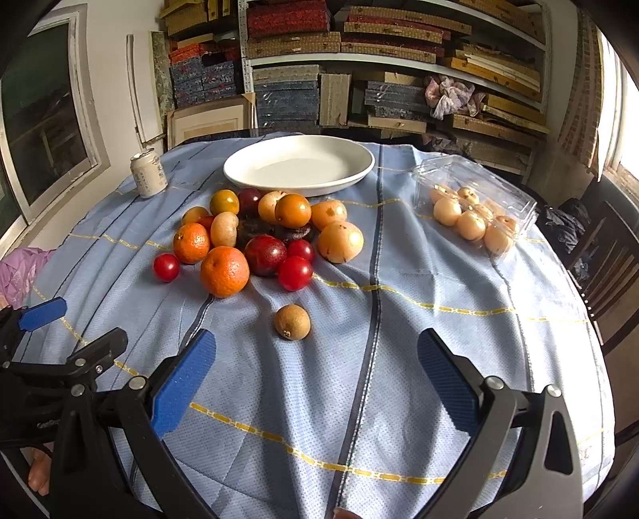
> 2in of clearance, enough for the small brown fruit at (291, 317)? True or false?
True.
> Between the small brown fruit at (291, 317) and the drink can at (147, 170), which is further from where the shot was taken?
The drink can.
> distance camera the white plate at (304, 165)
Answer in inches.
17.0in.
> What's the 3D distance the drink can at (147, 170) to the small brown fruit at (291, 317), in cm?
40.7cm.
